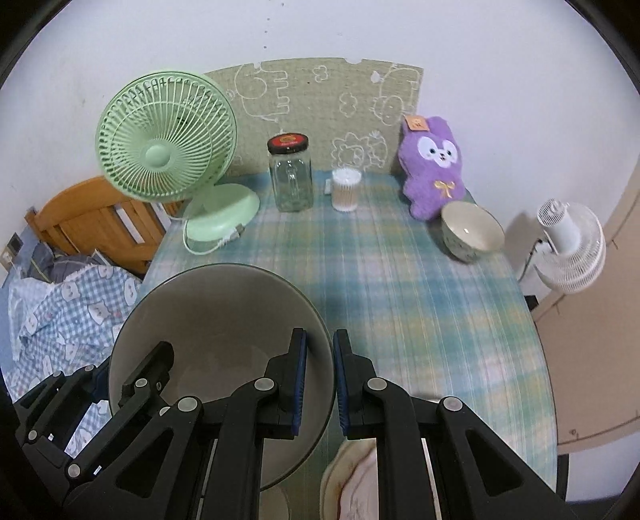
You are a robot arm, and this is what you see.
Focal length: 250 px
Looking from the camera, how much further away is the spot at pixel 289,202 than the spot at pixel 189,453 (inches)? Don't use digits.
sixteen inches

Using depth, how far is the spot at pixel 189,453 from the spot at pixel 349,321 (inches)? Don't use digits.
twelve inches

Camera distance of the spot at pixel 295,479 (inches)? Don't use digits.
eight inches

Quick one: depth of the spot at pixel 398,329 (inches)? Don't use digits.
thirteen inches

